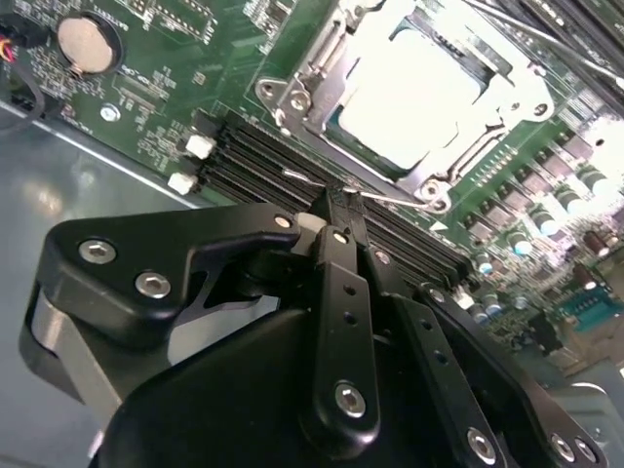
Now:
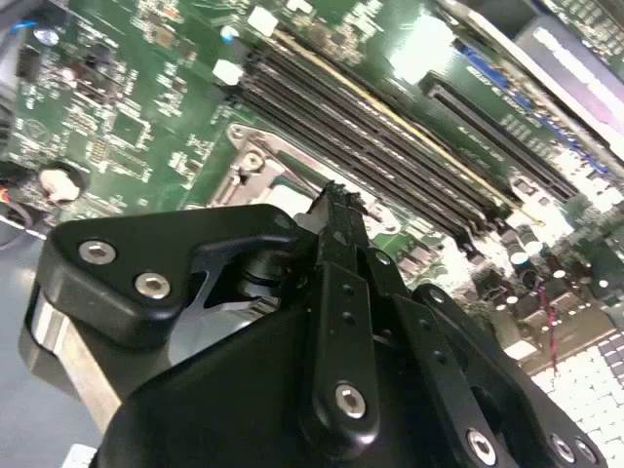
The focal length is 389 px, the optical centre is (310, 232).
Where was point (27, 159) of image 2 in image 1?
[40, 9]
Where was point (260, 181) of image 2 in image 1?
[377, 28]
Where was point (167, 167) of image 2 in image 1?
[239, 15]
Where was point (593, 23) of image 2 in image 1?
out of view
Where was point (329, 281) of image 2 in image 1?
on the gripper
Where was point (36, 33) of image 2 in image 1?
out of view
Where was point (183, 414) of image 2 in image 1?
on the gripper
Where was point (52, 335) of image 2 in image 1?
on the gripper
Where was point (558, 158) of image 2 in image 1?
out of view
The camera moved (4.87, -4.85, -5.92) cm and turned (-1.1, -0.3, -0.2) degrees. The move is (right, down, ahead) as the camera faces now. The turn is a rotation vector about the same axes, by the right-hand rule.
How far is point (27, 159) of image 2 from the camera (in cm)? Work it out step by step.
In image 1: (40, 9)
Lens distortion: small
Corrected for the turn = (40, 9) rotated by (1.1, 0.3, 0.2) degrees = (41, -1)
Disparity in y = -1 − 159 = -160 px
Pixels from centre = -1 − 232 = -233 px
Depth = (focal length × move down − pixels from centre × move ahead) / disparity = (389 × (-4.85) − (-233) × (-5.92)) / (-160) = (-1886.65 − 1379.36) / (-160) = -3266.01 / (-160) = 20.4 cm
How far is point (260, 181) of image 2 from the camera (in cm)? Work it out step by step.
In image 1: (377, 28)
Lens distortion: small
Corrected for the turn = (377, 28) rotated by (1.1, 0.3, 0.2) degrees = (381, 18)
Disparity in y = 18 − 181 = -163 px
Pixels from centre = 18 − 232 = -214 px
Depth = (focal length × move down − pixels from centre × move ahead) / disparity = (389 × (-4.85) − (-214) × (-5.92)) / (-163) = (-1886.65 − 1266.88) / (-163) = -3153.53 / (-163) = 19.3 cm
